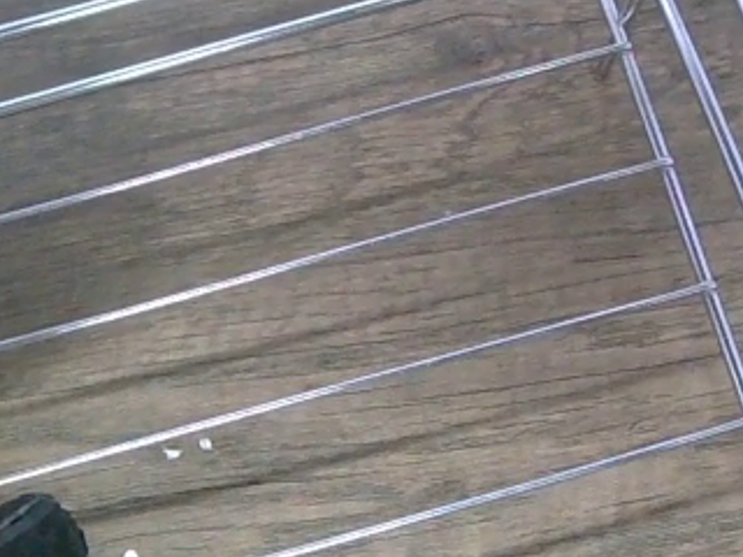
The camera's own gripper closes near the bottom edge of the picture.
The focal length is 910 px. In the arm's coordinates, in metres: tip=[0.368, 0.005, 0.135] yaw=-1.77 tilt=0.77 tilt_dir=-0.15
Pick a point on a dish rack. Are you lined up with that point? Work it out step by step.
Dish rack: pixel (484, 12)
Going straight down, the gripper lands at: (529, 546)
Offset right in the picture ≈ -0.011 m
Offset up in the picture ≈ 0.137 m
Picture right, in the arm's axes = (cos(yaw), sin(yaw)) = (cos(-1.77), sin(-1.77)) = (-0.198, -0.980)
Picture up, in the arm's axes = (-sin(yaw), cos(yaw)) = (0.980, -0.198)
Move = offset right × picture right + offset up × picture up = -0.011 × (-0.198, -0.980) + 0.137 × (0.980, -0.198) = (0.136, -0.016) m
Target = tip + move = (0.368, 0.005) + (0.136, -0.016) = (0.504, -0.011) m
Length of the move = √(0.136² + (-0.016)²) = 0.137 m
Lined up (within 0.02 m)? 0.137 ≥ 0.02, so no
